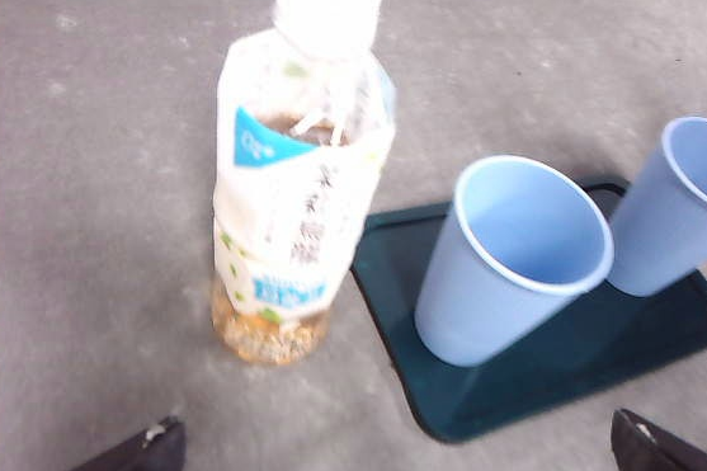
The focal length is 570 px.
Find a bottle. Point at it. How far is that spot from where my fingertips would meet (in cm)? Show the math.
Where the fingertips would meet: at (405, 430), depth ≈ 12.3 cm
Bottle: at (305, 126), depth ≈ 19.1 cm
Forward = object depth − fingertip depth = 19.1 − 12.3 = 6.8 cm
Right of the fingertips ≈ -3.3 cm
Down from the fingertips ≈ -8.4 cm
Straight-line distance = √(forward² + right² + down²) = √(6.8² + (-3.3)² + (-8.4)²) = 11.3 cm
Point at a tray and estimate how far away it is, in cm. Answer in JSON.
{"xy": [612, 335], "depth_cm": 41.0}
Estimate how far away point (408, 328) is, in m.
0.37
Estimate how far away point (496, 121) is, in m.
0.51
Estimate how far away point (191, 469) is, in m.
0.29
